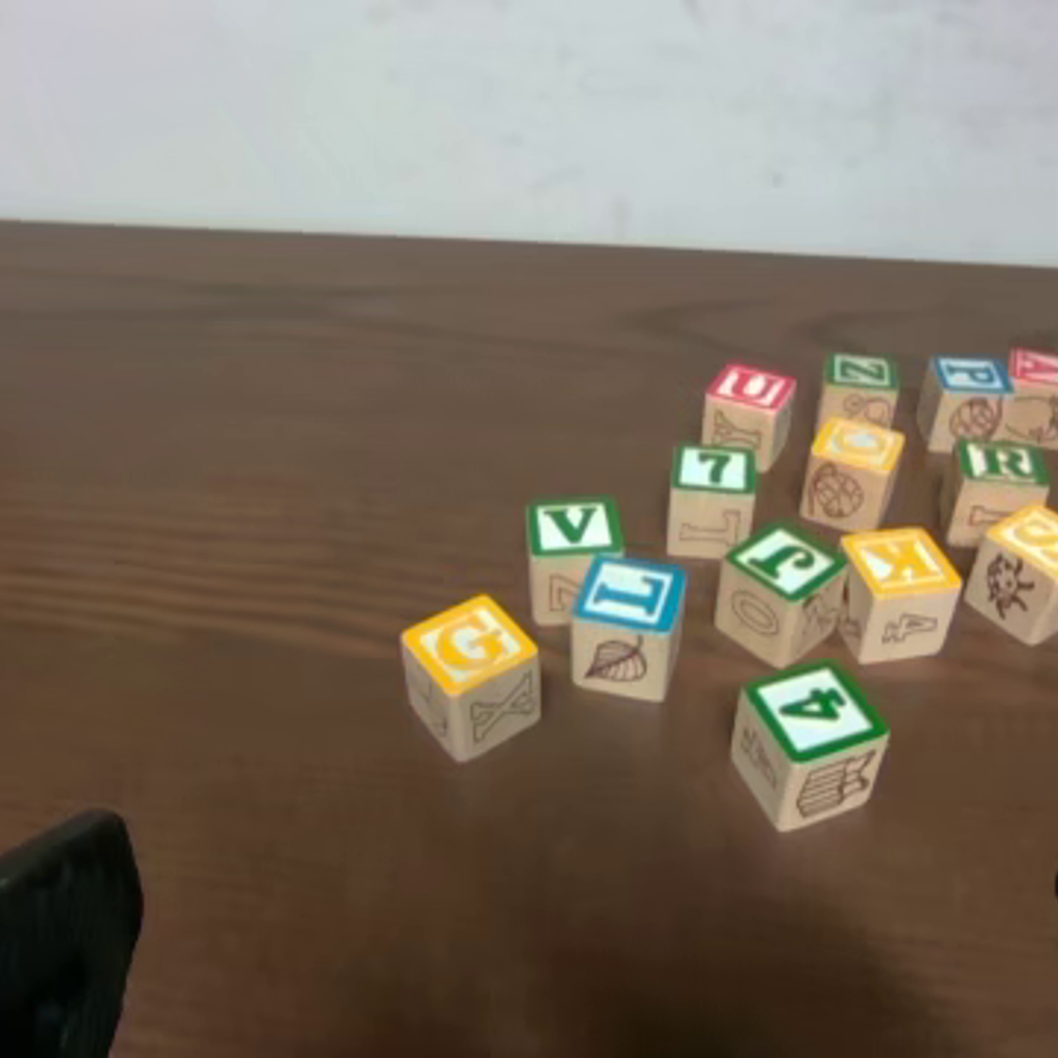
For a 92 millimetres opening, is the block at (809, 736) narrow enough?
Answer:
Yes
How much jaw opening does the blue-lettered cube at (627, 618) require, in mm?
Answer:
Looks like 32 millimetres.
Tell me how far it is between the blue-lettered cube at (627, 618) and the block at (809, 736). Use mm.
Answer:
It comes to 64 millimetres.
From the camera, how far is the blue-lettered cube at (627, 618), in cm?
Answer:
The camera is 28 centimetres from the blue-lettered cube at (627, 618).
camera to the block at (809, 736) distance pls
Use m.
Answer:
Estimated at 0.25 metres.
